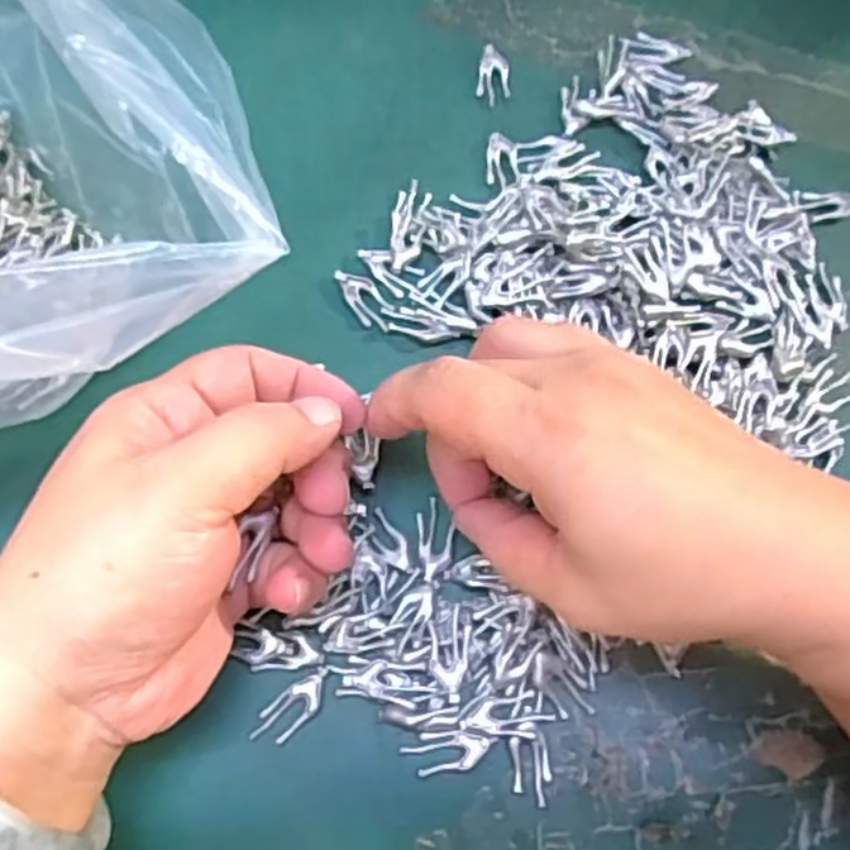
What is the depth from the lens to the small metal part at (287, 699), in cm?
26.1
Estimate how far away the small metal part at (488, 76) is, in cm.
34.9
